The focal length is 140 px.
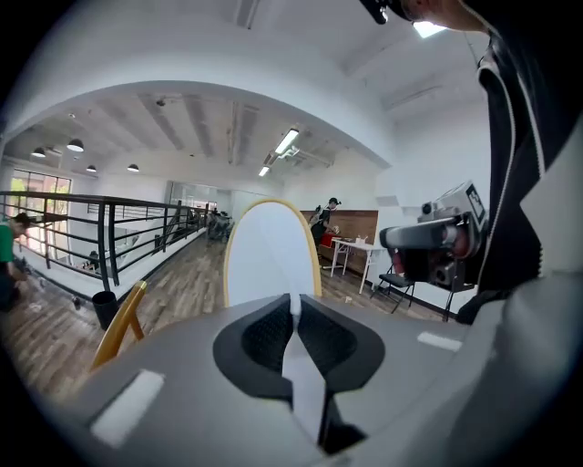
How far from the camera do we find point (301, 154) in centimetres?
336.5

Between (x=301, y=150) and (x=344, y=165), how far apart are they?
1.171 m

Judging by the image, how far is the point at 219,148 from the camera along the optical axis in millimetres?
4485

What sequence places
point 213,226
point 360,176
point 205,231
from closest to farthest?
point 360,176 < point 213,226 < point 205,231

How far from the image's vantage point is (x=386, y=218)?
211.0 cm

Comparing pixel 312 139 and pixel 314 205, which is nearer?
pixel 312 139

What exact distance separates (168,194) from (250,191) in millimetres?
4107

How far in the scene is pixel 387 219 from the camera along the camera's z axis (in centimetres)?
209.6

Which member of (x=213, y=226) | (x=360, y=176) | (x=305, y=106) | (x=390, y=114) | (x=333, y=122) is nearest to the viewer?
(x=305, y=106)

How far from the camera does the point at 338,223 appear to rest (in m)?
3.377

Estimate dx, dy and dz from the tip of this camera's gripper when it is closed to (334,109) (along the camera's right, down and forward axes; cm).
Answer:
(49.3, -147.4, 119.6)

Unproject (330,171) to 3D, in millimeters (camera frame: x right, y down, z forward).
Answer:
(1064, -1644, 3690)

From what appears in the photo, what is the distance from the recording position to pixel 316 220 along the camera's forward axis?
303.9 centimetres

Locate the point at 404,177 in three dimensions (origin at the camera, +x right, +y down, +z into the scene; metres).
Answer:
(1.809, -0.827, 1.786)

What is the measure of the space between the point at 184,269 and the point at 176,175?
5.403m

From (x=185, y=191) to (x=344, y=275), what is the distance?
7.317 m

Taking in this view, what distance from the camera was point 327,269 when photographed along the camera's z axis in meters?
2.987

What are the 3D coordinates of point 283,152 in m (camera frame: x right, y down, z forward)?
(-0.247, -2.047, 3.437)

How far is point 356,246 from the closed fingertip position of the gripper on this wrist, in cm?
219.5

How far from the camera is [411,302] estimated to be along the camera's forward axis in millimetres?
1541

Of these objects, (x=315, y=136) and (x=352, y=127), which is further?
(x=315, y=136)

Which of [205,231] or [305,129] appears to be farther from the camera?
[205,231]

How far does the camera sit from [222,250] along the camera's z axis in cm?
324.0

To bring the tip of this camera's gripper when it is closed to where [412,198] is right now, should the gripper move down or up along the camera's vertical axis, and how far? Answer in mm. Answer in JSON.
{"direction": "up", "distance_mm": 515}

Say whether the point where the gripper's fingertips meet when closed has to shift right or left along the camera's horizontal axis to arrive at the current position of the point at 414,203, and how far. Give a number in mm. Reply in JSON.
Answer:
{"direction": "right", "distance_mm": 1823}

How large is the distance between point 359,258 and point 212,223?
4.391 m

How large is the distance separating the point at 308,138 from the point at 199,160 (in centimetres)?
497.5
